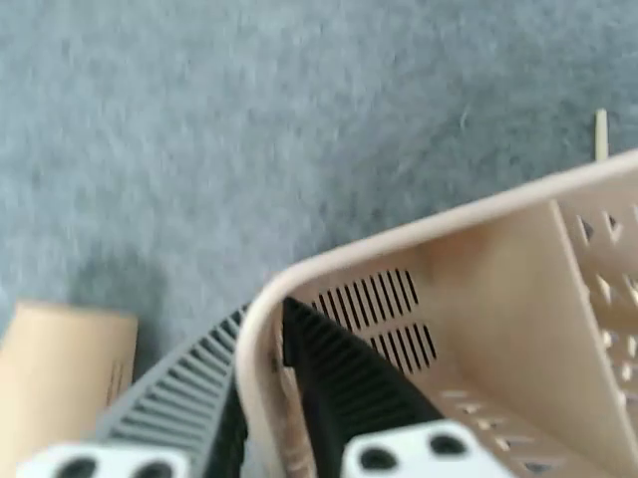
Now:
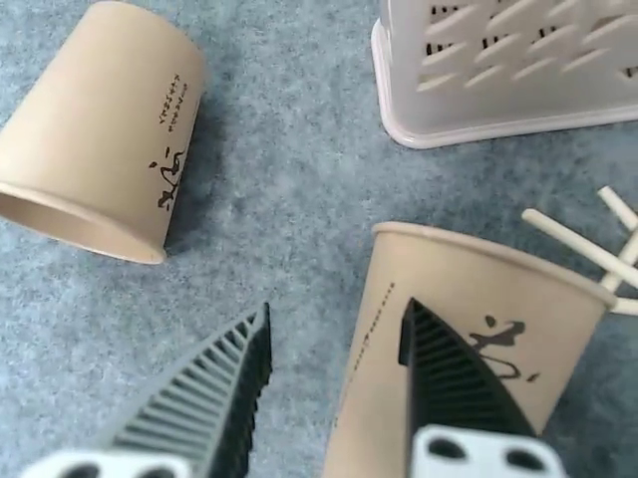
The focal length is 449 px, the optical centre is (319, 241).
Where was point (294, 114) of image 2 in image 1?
hidden
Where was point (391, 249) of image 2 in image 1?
out of view
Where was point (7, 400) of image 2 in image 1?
out of view
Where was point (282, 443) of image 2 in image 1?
out of view
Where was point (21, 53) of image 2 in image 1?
out of view
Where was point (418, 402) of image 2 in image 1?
on the gripper
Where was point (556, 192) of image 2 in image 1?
hidden
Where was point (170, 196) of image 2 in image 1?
hidden
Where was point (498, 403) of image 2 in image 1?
on the gripper
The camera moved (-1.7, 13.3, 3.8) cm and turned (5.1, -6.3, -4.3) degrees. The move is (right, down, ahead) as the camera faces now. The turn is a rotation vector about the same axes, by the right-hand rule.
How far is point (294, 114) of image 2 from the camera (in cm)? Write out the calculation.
In image 1: hidden, so can't triangulate
Depth by eye ≈ 19.7 cm
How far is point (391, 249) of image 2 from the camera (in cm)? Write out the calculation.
In image 1: out of view, so can't triangulate
Depth by eye ≈ 12.6 cm
